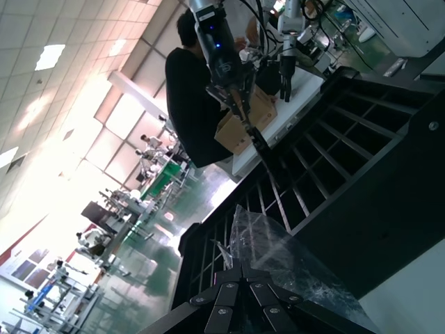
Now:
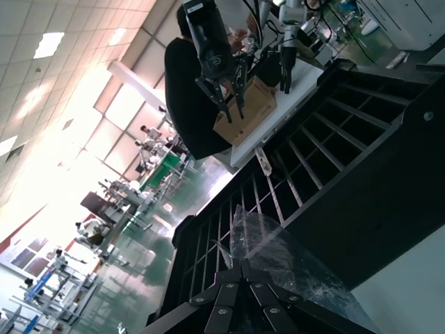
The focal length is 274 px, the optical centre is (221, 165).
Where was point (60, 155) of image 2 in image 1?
[61, 165]
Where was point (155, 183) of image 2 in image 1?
[156, 192]
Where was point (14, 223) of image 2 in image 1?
[14, 235]
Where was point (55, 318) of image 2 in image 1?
[56, 331]
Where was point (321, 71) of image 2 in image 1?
[321, 79]
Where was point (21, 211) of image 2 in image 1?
[21, 222]
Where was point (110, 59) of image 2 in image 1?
[110, 69]
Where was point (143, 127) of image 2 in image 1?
[143, 136]
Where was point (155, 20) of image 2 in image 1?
[154, 31]
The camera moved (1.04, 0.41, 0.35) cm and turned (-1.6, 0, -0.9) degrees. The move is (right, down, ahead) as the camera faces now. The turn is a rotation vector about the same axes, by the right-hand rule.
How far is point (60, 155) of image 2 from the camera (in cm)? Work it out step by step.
Match in image 1: (61, 165)
Lens distortion: small
With the camera's turn undone = (61, 165) rotated by (1.6, 0, 0.9) degrees = (61, 155)
Shift in x = 61 − 60 = 1 px, too small to triangulate
Depth by eye ≈ 739.6 cm
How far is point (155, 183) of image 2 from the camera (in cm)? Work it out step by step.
Match in image 1: (156, 192)
Lens distortion: small
With the camera's turn undone = (156, 192) rotated by (1.6, 0, 0.9) degrees = (156, 183)
Shift in x = 156 − 155 = 1 px, too small to triangulate
Depth by eye ≈ 721.8 cm
